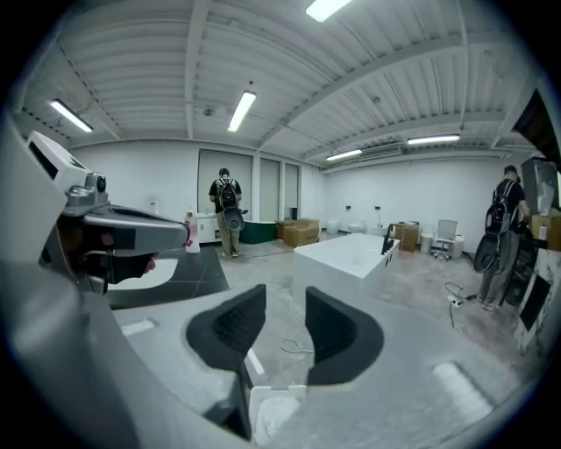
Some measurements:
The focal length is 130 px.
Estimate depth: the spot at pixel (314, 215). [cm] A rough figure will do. The spot at pixel (314, 215) sits about 550 cm away.
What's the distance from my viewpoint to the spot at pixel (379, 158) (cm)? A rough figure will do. I'd say 337 cm.
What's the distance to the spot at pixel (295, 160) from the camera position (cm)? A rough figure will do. About 473 cm.
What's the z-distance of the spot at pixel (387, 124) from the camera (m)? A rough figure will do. Its depth is about 2.12 m.
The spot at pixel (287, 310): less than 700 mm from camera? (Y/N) N
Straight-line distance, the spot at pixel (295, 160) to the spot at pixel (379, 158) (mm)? My estimate is 2882 mm.
